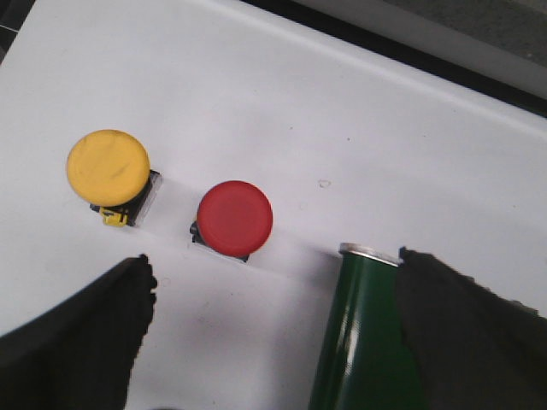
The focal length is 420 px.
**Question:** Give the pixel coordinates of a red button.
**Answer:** (233, 218)

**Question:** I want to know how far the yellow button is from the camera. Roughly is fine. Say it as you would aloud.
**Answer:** eight inches

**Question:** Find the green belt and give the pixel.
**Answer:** (363, 333)

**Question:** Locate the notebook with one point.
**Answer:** not in this picture

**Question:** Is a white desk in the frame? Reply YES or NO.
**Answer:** YES

